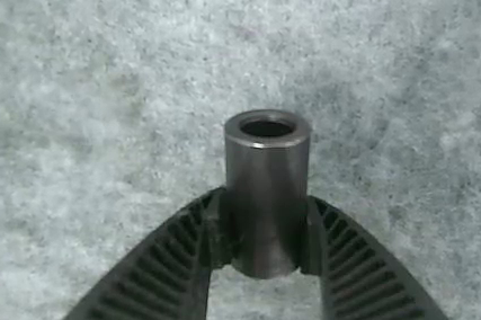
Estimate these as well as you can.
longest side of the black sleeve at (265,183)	4.1 centimetres
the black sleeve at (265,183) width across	1.8 centimetres
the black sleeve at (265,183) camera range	11.3 centimetres
